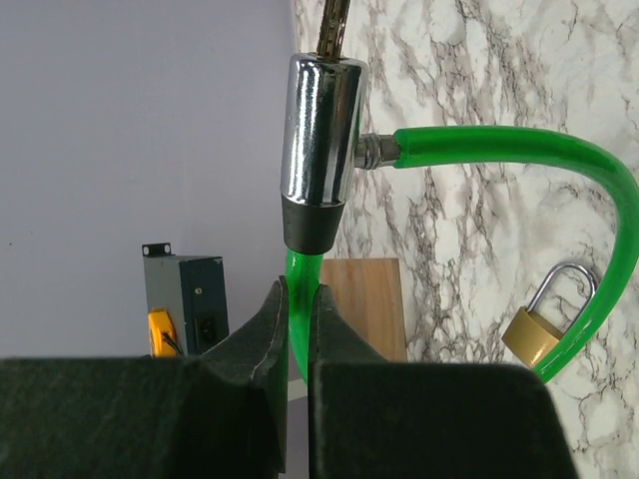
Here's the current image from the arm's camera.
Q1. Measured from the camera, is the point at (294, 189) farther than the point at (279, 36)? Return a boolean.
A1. false

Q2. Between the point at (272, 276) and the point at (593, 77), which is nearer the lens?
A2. The point at (593, 77) sits closer.

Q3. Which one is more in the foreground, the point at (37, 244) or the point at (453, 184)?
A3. the point at (453, 184)

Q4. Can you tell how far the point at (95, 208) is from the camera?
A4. Approximately 601 mm.

